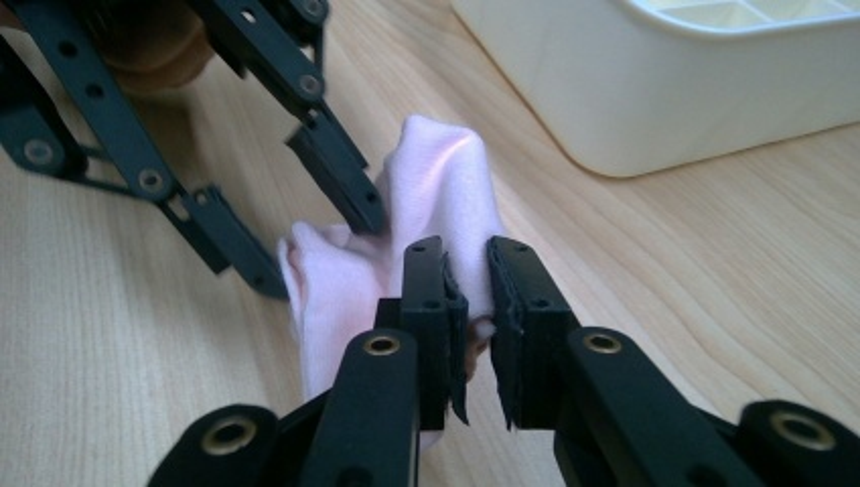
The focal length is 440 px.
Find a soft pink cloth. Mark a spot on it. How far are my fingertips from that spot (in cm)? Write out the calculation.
Where the fingertips would meet: at (464, 269), depth ≈ 11.2 cm
Soft pink cloth: at (341, 266), depth ≈ 10.7 cm
Forward = object depth - fingertip depth = 10.7 - 11.2 = -0.5 cm
Right of the fingertips ≈ -3.0 cm
Down from the fingertips ≈ -0.1 cm
Straight-line distance = √(forward² + right² + down²) = √((-0.5)² + (-3.0)² + (-0.1)²) = 3.0 cm
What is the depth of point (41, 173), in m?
0.10
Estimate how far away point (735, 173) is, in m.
0.22
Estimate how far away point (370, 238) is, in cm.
13.7
